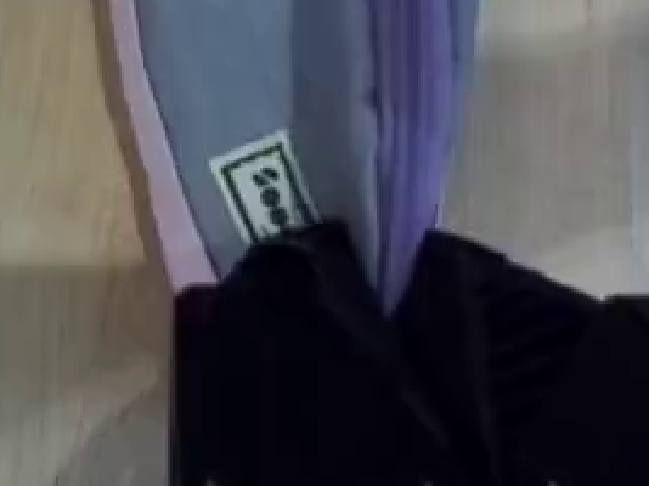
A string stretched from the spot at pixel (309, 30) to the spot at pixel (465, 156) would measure 12.3 cm.
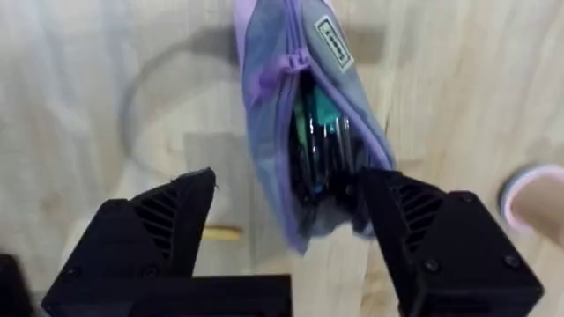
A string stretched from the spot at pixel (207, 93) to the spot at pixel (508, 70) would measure 28.3 cm.
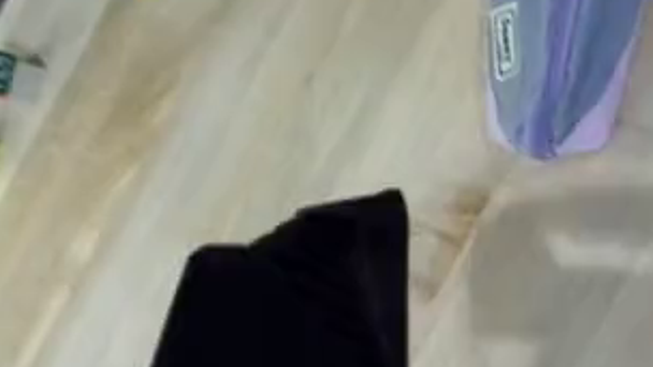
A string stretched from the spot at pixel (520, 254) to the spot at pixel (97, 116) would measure 32.0 cm.
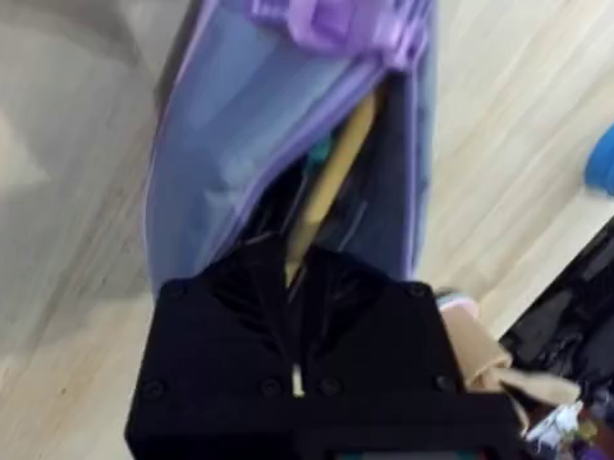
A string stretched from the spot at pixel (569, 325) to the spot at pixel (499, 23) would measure 248.0 cm.
